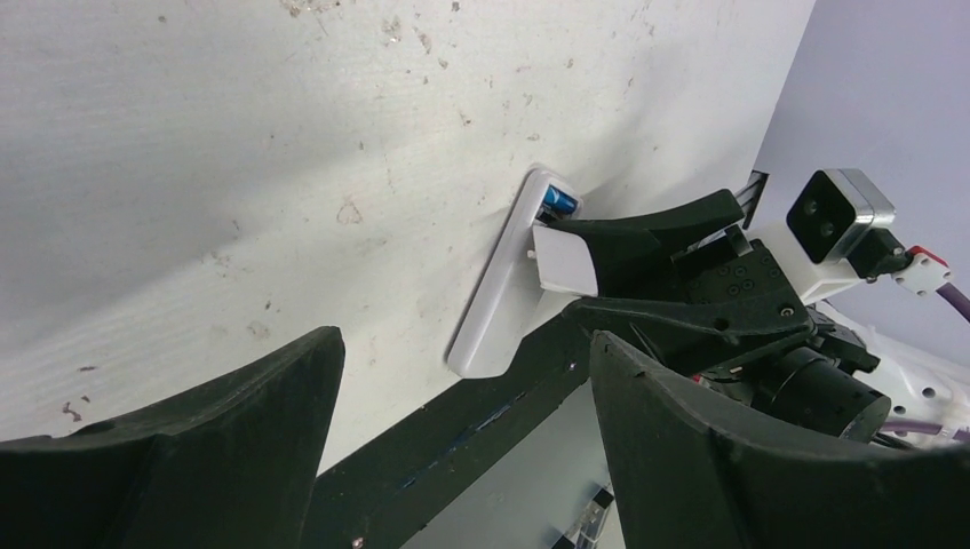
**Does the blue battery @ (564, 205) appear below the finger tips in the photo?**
No.

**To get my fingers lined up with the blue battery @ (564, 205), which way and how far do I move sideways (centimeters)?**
5.4 centimeters to the right, more or less.

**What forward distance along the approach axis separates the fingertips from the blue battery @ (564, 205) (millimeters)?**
Around 149 millimeters forward.

